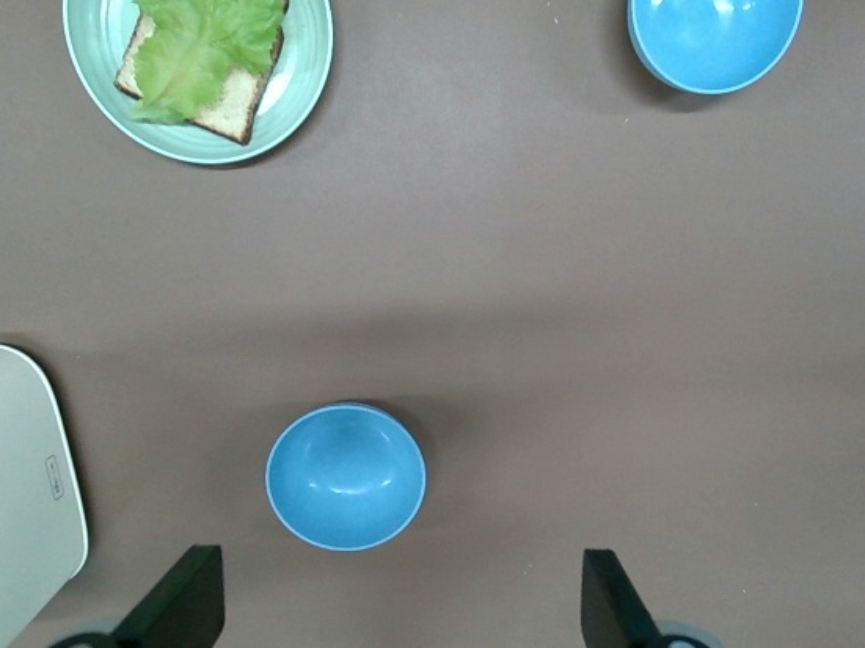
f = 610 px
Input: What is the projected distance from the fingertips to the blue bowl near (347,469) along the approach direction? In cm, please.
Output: Approximately 38.9 centimetres
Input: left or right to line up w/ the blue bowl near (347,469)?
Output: Left
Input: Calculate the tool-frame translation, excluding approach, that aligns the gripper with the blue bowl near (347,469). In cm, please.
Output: Left: 8.0 centimetres, down: 10.0 centimetres
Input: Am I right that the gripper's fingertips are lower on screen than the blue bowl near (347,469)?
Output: Yes
